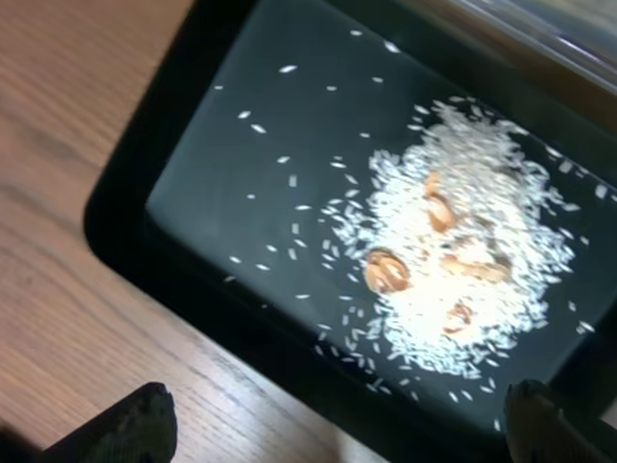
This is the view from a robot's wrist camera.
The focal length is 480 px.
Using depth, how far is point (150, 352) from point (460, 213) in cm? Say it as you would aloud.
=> twenty-one centimetres
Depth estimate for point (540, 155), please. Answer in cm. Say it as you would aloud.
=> twenty-four centimetres
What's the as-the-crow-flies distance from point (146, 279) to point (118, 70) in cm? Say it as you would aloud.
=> thirteen centimetres
